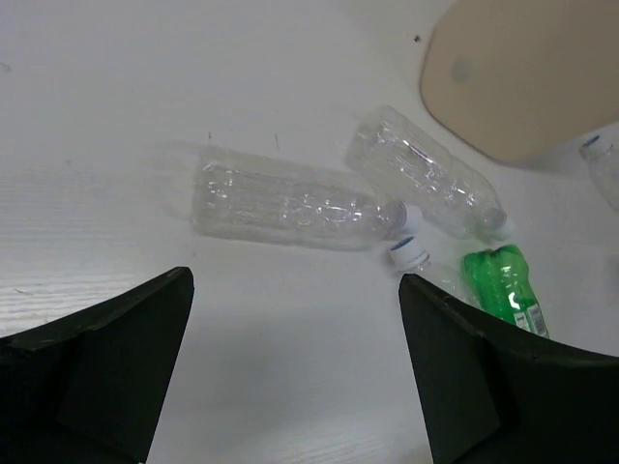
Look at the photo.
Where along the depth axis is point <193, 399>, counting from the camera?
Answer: Around 28.2 centimetres
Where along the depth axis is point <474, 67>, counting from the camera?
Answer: Around 38.4 centimetres
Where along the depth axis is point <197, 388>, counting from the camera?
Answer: Around 28.5 centimetres
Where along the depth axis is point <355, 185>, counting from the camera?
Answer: Around 38.9 centimetres
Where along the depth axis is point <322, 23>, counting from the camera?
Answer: Around 41.6 centimetres
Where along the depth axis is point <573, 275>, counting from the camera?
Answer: Around 51.4 centimetres
